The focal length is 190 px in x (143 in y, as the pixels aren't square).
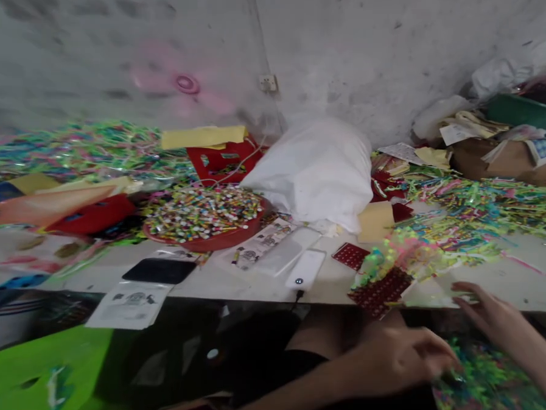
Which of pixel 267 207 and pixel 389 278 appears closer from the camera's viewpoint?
pixel 389 278

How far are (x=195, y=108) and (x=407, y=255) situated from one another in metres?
1.561

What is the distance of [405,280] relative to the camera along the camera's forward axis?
43.7 cm

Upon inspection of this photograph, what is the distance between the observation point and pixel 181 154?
155.0cm

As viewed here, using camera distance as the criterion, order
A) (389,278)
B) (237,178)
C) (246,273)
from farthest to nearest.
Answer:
(237,178)
(246,273)
(389,278)

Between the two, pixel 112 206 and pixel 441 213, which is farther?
pixel 112 206

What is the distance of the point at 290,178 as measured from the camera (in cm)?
65.2

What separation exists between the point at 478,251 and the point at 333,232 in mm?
488

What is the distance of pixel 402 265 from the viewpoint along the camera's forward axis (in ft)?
1.400

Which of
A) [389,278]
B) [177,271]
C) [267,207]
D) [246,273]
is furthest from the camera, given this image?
[267,207]

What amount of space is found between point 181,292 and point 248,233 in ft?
0.821

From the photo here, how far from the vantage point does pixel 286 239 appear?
0.689m

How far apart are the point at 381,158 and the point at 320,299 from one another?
106.7cm

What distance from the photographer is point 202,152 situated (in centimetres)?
97.5

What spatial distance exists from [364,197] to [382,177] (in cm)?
35.9

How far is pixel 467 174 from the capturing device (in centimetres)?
72.3

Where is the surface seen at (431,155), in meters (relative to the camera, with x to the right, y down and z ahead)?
(0.882, -0.383, 0.884)

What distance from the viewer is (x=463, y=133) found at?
629 mm

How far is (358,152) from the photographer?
73.6 cm

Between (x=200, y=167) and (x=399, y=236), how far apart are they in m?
0.943

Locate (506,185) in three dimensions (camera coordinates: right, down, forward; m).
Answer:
(0.970, -0.119, 0.547)

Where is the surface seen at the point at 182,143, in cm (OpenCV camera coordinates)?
(-31.6, -30.9, 89.6)

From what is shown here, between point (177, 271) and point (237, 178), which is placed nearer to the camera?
point (177, 271)
